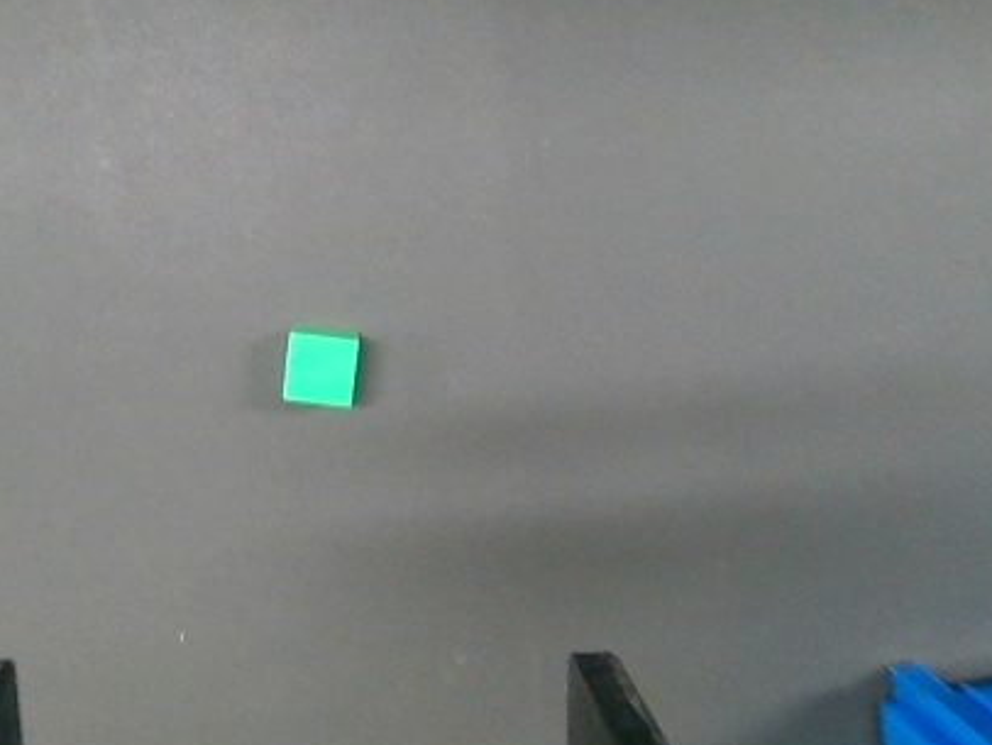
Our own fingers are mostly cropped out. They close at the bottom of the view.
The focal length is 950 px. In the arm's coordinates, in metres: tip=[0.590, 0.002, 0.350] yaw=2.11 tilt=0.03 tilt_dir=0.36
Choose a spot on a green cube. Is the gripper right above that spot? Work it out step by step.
Green cube: pixel (323, 367)
Spot straight below the gripper: (341, 410)
Offset right in the image ~ -0.009 m
Offset up in the image ~ 0.022 m
Image right, in the arm's axes = (cos(yaw), sin(yaw)) = (cos(2.11), sin(2.11)) = (-0.513, 0.858)
Image up, in the arm's axes = (-sin(yaw), cos(yaw)) = (-0.858, -0.513)
Move = offset right * image right + offset up * image up = -0.009 * (-0.513, 0.858) + 0.022 * (-0.858, -0.513) = (-0.014, -0.019) m
New position = tip + move = (0.590, 0.002) + (-0.014, -0.019) = (0.576, -0.017) m
Length of the move = sqrt((-0.014)**2 + (-0.019)**2) = 0.024 m
Lined up (within 0.02 m)? 0.024 >= 0.02, so no
